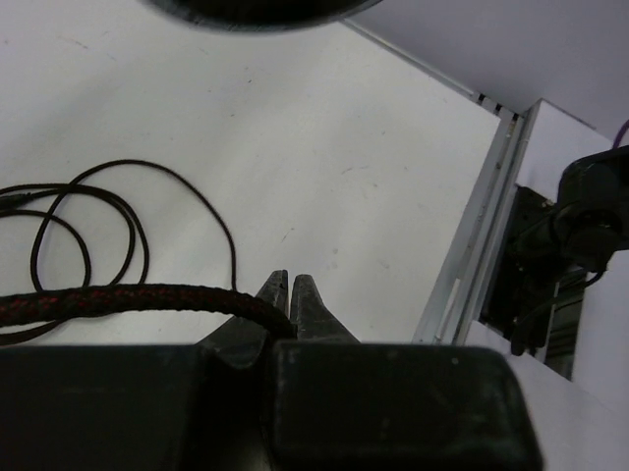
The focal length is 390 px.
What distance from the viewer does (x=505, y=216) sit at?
0.464 m

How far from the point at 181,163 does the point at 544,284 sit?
41.2 centimetres

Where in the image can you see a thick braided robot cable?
(129,295)

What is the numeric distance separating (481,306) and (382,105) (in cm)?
27.9

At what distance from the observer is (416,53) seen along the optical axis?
0.608 meters

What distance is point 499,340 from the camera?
0.389 m

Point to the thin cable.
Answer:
[234, 257]

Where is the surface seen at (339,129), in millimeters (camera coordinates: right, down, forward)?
(39, -134, 467)

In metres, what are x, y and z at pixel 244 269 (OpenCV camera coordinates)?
(-0.058, 0.028, 0.359)

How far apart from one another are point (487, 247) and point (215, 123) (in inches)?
13.33

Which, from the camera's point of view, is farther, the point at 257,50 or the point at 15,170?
the point at 257,50

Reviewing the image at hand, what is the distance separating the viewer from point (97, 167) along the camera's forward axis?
1.195ft

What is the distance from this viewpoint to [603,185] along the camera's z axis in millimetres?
317

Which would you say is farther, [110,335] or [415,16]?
[415,16]

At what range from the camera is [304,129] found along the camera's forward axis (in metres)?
0.453

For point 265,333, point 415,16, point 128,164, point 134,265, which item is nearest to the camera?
point 265,333

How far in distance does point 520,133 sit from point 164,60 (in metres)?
0.496

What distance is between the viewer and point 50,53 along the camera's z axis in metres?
0.411

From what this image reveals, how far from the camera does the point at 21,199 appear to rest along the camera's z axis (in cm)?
33.1
